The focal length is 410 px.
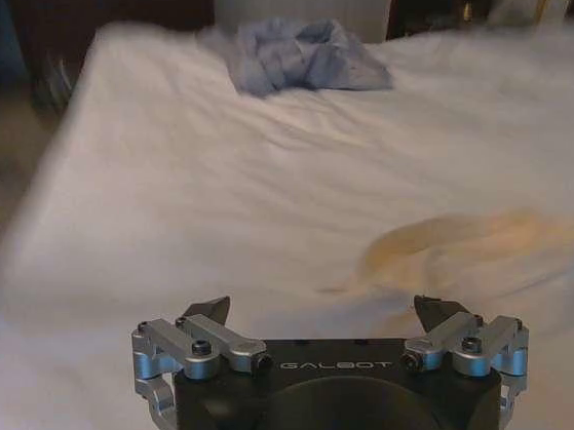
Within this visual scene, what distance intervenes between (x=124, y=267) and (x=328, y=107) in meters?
0.540

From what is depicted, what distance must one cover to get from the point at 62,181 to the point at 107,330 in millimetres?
292

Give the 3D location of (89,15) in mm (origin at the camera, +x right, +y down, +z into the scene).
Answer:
(-1182, -1197, 2444)

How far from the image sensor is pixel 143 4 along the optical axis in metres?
2.484

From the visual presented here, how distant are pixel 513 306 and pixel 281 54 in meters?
0.730

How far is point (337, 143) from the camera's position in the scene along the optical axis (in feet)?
2.053

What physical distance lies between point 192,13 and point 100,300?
8.735ft

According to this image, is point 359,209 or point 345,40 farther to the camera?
point 345,40

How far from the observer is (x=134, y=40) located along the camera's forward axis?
122.5 cm

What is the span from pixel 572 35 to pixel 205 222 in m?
1.780

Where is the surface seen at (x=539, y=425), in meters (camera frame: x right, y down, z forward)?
(0.171, 0.143, 0.266)

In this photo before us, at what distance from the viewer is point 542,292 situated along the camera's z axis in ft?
1.157

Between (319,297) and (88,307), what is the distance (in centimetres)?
19.7

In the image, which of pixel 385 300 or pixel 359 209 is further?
pixel 359 209

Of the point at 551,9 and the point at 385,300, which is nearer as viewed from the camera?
the point at 385,300

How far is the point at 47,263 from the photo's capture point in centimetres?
40.1

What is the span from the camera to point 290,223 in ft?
1.503

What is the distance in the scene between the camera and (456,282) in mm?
379

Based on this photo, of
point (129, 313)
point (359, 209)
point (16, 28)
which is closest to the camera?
point (129, 313)

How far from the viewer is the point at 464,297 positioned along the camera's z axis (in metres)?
0.365

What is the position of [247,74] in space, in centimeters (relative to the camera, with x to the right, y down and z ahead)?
(-8.1, -29.5, 84.8)

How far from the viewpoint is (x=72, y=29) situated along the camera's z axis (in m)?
2.455

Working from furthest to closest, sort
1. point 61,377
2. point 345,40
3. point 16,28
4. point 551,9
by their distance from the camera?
1. point 16,28
2. point 551,9
3. point 345,40
4. point 61,377
